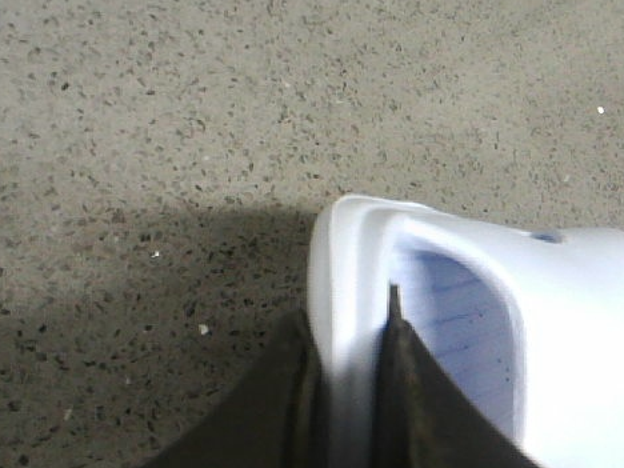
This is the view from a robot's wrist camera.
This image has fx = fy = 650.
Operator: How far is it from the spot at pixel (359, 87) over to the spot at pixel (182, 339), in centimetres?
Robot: 12.8 centimetres
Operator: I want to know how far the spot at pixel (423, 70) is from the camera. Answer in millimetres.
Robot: 293 millimetres
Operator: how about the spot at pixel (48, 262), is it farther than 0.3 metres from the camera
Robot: no
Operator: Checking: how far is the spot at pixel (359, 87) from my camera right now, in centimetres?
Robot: 26.7 centimetres
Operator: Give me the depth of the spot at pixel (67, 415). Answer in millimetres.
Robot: 177 millimetres
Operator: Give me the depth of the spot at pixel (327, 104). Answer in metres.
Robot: 0.255 metres
